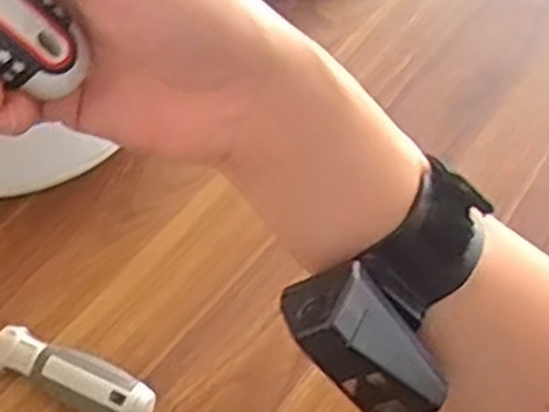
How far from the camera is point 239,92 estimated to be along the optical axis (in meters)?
0.273

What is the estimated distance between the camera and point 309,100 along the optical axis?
28.3cm

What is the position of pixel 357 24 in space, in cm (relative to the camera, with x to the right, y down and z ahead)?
(6.4, -14.1, 62.3)

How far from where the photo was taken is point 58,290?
458 mm

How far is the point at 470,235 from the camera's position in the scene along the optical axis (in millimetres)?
318

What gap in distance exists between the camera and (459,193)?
12.25 inches

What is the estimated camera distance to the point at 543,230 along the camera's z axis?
0.522 metres

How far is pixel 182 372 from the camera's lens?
1.426ft

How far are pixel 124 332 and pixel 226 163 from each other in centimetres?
18.4

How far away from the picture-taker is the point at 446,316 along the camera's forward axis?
1.063 feet

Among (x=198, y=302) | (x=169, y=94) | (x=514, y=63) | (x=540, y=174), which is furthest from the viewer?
(x=514, y=63)

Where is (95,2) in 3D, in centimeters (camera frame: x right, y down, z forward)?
(-5.7, -6.4, 25.2)

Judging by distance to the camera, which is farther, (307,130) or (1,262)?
(1,262)

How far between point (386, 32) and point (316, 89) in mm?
355

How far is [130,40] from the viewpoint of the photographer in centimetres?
25.8

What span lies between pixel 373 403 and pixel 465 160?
298mm

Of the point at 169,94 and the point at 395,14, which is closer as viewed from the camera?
the point at 169,94

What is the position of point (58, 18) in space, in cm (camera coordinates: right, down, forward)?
(-7.3, -6.3, 26.8)

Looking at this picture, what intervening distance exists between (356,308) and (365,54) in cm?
36.7

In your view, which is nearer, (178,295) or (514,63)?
(178,295)

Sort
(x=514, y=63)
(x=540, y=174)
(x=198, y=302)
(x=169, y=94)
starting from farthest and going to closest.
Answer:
(x=514, y=63) > (x=540, y=174) > (x=198, y=302) > (x=169, y=94)

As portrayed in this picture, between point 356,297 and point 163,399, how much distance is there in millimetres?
180

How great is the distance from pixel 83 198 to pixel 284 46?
0.819 feet
